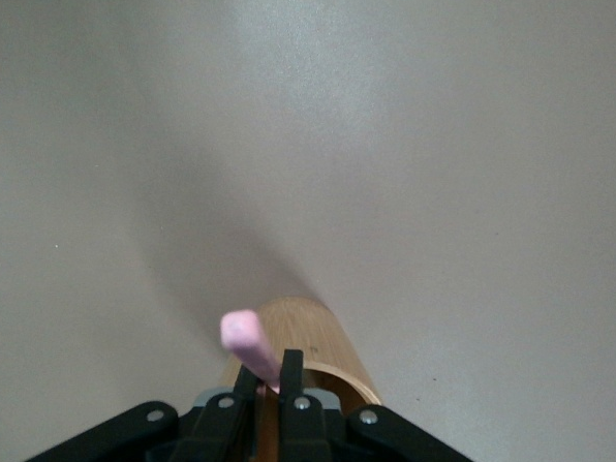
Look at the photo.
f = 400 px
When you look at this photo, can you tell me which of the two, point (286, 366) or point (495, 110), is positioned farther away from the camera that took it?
point (495, 110)
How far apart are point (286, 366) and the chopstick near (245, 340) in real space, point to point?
about 0.043 metres
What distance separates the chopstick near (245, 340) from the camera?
about 0.106 metres
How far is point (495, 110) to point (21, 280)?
about 0.349 metres
